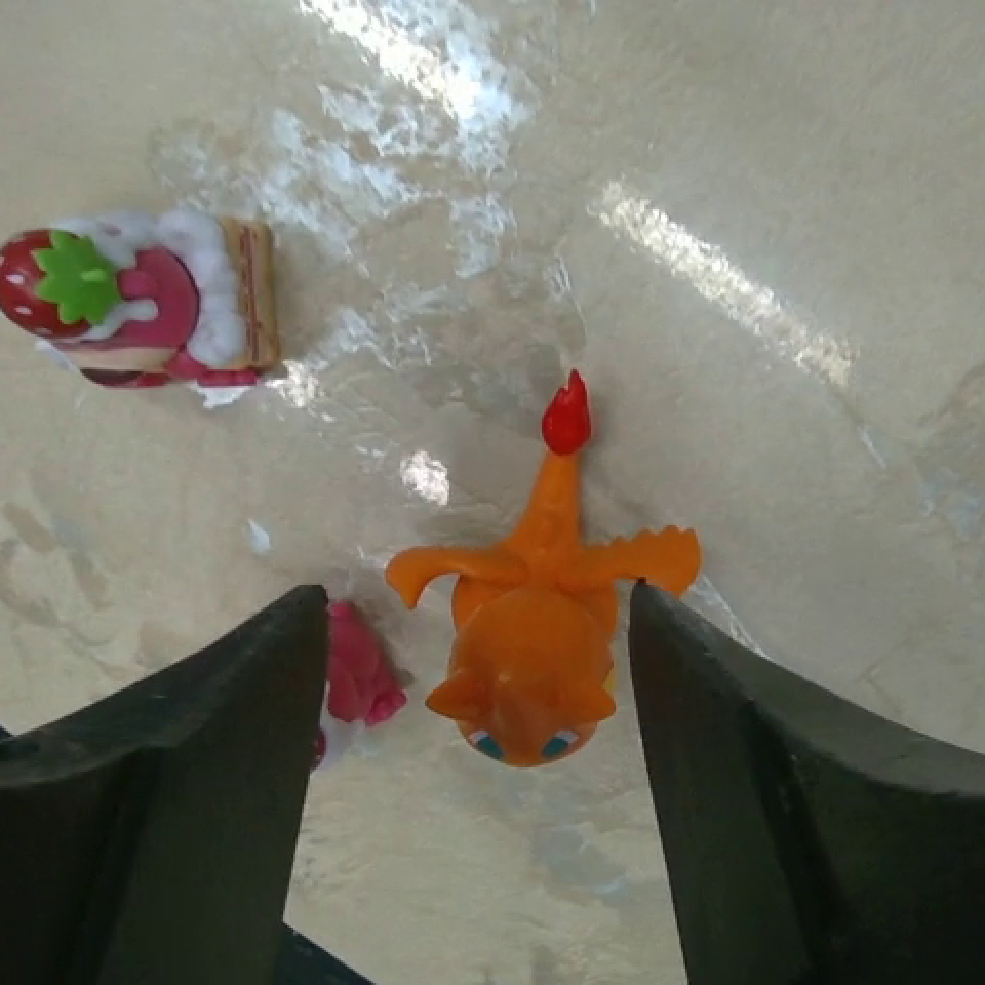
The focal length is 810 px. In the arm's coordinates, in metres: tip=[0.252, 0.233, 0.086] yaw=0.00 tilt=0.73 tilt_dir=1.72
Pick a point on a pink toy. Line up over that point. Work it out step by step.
Pink toy: pixel (364, 692)
Where the gripper would land: (507, 538)
Gap right in the image ≈ -0.037 m
Gap up in the image ≈ -0.041 m
Image right, in the arm's axes = (cos(yaw), sin(yaw)) = (cos(0.00), sin(0.00)) = (1.000, 0.000)
Image up, in the arm's axes = (-sin(yaw), cos(yaw)) = (0.000, 1.000)
Move = gap right × image right + gap up × image up = -0.037 × (1.000, 0.000) + (-0.041) × (0.000, 1.000) = (-0.037, -0.041) m
New position = tip + move = (0.252, 0.233) + (-0.037, -0.041) = (0.215, 0.192) m
Distance to move = √((-0.037)² + (-0.041)²) = 0.055 m
Lined up already (within 0.02 m)? 0.055 ≥ 0.02, so no
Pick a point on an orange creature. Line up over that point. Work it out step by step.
Orange creature: pixel (528, 688)
Where the gripper would land: (507, 538)
Gap right in the image ≈ 0.009 m
Gap up in the image ≈ -0.023 m
Image right, in the arm's axes = (cos(yaw), sin(yaw)) = (cos(0.00), sin(0.00)) = (1.000, 0.000)
Image up, in the arm's axes = (-sin(yaw), cos(yaw)) = (0.000, 1.000)
Move = gap right × image right + gap up × image up = 0.009 × (1.000, 0.000) + (-0.023) × (0.000, 1.000) = (0.009, -0.023) m
New position = tip + move = (0.252, 0.233) + (0.009, -0.023) = (0.261, 0.210) m
Distance to move = √(0.009² + (-0.023)²) = 0.025 m
Lined up already (within 0.02 m)? 0.025 ≥ 0.02, so no
